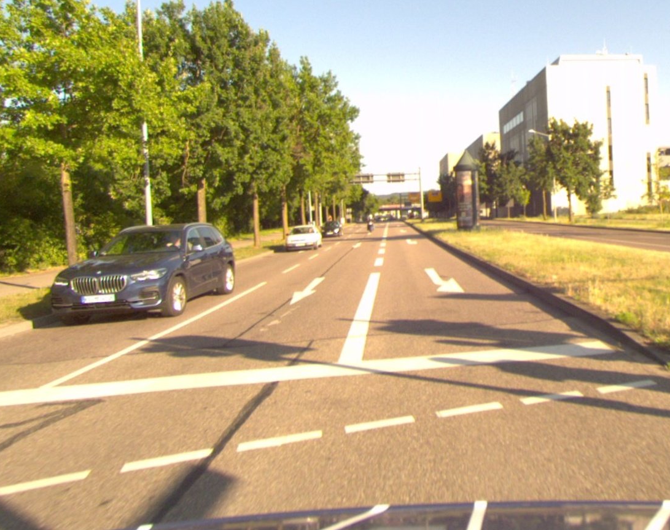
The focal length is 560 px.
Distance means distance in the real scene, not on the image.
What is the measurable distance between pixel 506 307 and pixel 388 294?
4164 millimetres

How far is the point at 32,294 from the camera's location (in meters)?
17.2

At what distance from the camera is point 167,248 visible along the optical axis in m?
14.6

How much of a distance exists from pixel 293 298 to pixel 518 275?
509cm

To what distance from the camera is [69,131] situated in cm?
1617

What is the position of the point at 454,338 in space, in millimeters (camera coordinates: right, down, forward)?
(1664, 1004, 7502)

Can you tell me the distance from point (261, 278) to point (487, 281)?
8.75 metres

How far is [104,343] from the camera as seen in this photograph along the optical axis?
10.2 metres

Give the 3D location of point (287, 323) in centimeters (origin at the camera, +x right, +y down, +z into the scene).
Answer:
(-66, 97, 1007)

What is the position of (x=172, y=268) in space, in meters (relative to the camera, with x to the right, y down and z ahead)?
(-2.83, 0.03, 11.69)

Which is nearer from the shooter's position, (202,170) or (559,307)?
(559,307)

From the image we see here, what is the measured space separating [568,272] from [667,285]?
2.49m

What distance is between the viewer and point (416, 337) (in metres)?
7.82

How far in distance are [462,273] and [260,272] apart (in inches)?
329

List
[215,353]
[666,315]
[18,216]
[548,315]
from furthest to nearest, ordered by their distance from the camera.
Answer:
[18,216], [215,353], [548,315], [666,315]

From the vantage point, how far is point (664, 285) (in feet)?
27.1

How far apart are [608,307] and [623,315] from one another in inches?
30.5

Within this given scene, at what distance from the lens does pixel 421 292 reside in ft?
39.7

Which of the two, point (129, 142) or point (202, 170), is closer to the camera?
point (129, 142)

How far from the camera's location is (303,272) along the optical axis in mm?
19502

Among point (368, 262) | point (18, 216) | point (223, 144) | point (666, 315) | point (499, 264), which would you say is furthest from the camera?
point (223, 144)

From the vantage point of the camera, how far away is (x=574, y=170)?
163 feet
